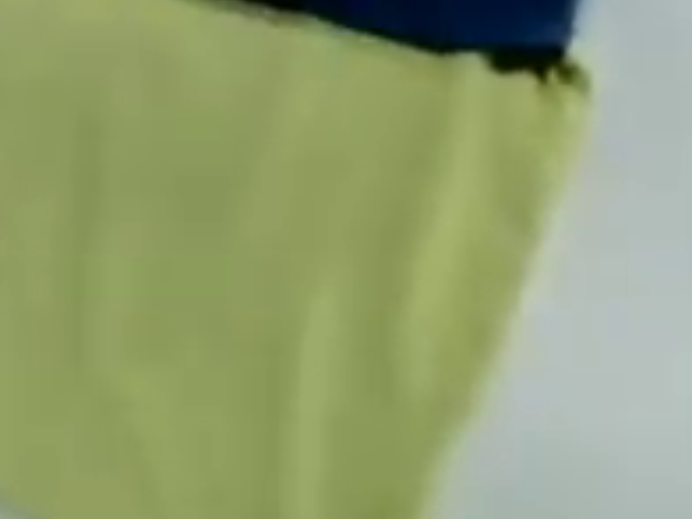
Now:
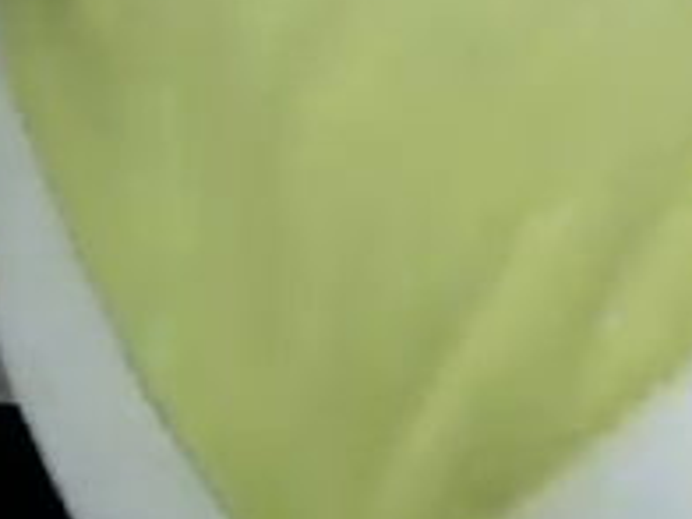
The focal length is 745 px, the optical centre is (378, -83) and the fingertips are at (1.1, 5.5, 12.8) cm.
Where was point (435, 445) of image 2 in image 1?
[319, 496]
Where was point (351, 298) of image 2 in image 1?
[194, 417]
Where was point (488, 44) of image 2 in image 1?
[220, 180]
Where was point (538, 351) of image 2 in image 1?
[358, 405]
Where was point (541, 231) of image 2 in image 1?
[320, 304]
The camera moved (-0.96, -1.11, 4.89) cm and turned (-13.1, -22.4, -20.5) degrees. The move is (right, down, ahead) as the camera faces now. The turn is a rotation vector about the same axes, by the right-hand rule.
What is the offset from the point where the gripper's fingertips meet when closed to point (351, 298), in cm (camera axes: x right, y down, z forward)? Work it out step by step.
In image 1: (194, 417)
Lens distortion: too large to triangulate
Estimated depth ~ 18.2 cm
Right of the camera ~ -0.7 cm
Down from the camera ~ 10.3 cm
Offset = (right, down, depth) - fingertips = (-0.7, 10.3, 18.2) - (1.1, 5.5, 12.8) = (-1.8, 4.8, 5.4) cm
Between the fingers? no
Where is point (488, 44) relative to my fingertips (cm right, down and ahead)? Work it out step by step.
In image 1: (220, 180)
Lens distortion: too large to triangulate
Estimated depth ~ 23.2 cm
Right of the camera = (x - centre x) * depth / focal length = (488 - 378) * 23.2 / 745 = 3.4 cm
Down from the camera = (y - centre y) * depth / focal length = (44 - (-83)) * 23.2 / 745 = 4.0 cm
Offset = (right, down, depth) - fingertips = (3.4, 4.0, 23.2) - (1.1, 5.5, 12.8) = (2.3, -1.5, 10.4) cm
Between the fingers? no
